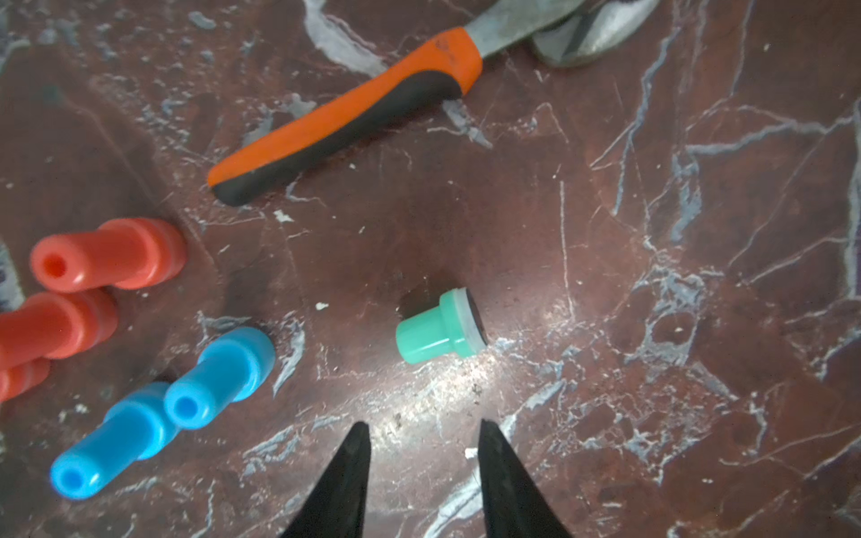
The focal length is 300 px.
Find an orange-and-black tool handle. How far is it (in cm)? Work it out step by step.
Position in the image: (435, 75)
Endpoints: (219, 199), (477, 49)
Size in pixels = √((477 - 219)² + (199 - 49)²) = 298 px
Real size ≈ 10.7 cm
Distance from the camera = focal length · real size / size in pixels = 300 · 10.7 / 298 = 10.8 cm
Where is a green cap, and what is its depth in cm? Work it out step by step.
Position in the image: (441, 331)
Endpoints: (397, 346), (476, 317)
Size in pixels = √((476 - 397)² + (346 - 317)²) = 84 px
Real size ≈ 3.5 cm
Distance from the camera = focal length · real size / size in pixels = 300 · 3.5 / 84 = 12.5 cm
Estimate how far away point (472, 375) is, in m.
0.146
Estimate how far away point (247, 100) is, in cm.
12.4
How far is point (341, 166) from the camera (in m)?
0.129
